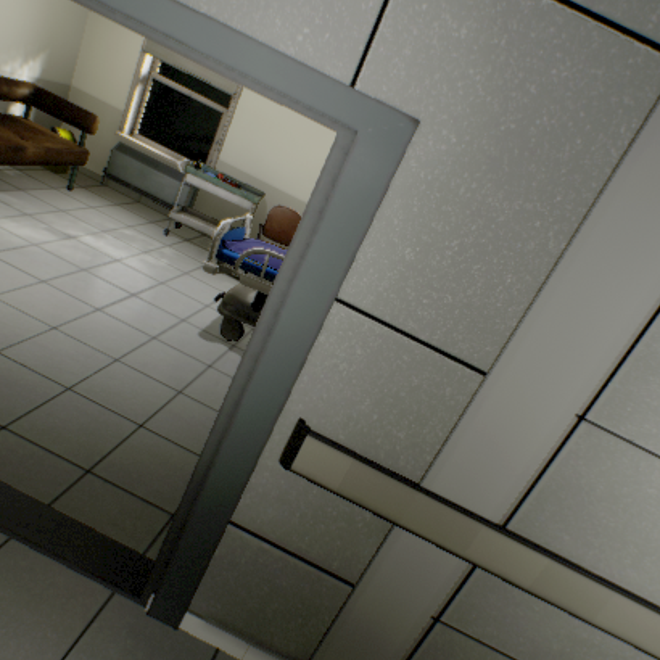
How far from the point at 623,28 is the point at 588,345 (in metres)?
0.86

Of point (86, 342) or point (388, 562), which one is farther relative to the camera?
point (86, 342)

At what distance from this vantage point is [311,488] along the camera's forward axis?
1.90 meters

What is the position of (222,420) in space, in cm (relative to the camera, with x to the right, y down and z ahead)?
(-38, 33, 188)

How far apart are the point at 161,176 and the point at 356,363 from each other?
19.4 feet

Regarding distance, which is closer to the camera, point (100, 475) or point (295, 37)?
point (295, 37)

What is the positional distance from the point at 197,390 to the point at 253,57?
8.92ft

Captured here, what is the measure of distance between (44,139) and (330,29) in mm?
5459

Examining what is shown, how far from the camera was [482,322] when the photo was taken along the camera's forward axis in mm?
1594

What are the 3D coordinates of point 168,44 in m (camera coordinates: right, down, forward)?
(-0.47, -0.84, 1.53)

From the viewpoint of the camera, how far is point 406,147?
1456 millimetres

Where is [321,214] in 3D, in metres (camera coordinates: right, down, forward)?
(-0.02, -0.36, 1.59)

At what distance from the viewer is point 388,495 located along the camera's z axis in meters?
1.79

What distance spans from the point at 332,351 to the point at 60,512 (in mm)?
1627

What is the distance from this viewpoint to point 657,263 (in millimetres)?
1412

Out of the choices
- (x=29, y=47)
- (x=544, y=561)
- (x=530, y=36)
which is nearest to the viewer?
(x=530, y=36)

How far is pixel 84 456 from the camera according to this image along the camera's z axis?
2824 millimetres

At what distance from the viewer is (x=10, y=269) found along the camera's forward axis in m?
4.17

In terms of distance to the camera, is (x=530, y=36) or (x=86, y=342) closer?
(x=530, y=36)

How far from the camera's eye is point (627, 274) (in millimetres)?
1437

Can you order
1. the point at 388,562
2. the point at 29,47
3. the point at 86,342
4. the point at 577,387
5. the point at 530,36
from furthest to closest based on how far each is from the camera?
the point at 29,47
the point at 86,342
the point at 388,562
the point at 577,387
the point at 530,36

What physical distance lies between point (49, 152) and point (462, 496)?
5634 mm

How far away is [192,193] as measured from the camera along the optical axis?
6.74 metres
